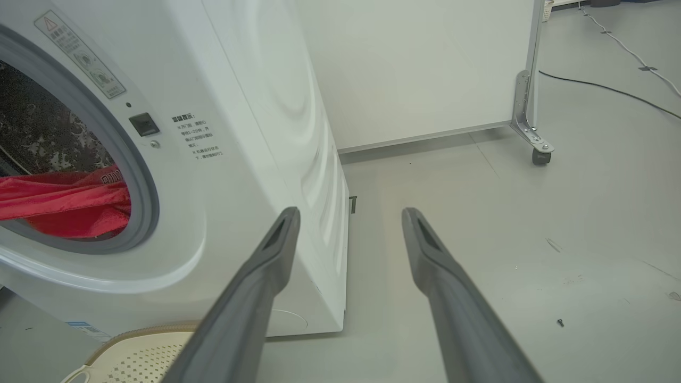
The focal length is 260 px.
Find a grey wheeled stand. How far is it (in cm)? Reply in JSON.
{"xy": [542, 150], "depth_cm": 69.7}
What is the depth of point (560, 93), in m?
1.020
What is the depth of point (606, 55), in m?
1.215
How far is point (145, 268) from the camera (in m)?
0.393
